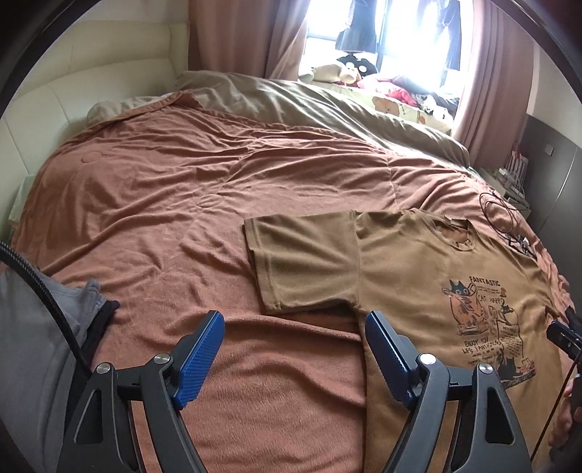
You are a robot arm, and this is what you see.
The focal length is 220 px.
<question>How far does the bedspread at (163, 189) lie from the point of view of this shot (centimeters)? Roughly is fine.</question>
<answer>It's 38 cm away.</answer>
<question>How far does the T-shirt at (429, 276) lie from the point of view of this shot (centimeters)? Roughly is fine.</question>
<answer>It's 30 cm away.</answer>
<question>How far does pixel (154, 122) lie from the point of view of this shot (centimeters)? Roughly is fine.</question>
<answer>It's 47 cm away.</answer>
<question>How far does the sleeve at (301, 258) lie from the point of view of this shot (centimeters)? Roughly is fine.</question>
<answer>It's 31 cm away.</answer>
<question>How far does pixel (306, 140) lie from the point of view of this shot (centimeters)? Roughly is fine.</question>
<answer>It's 59 cm away.</answer>
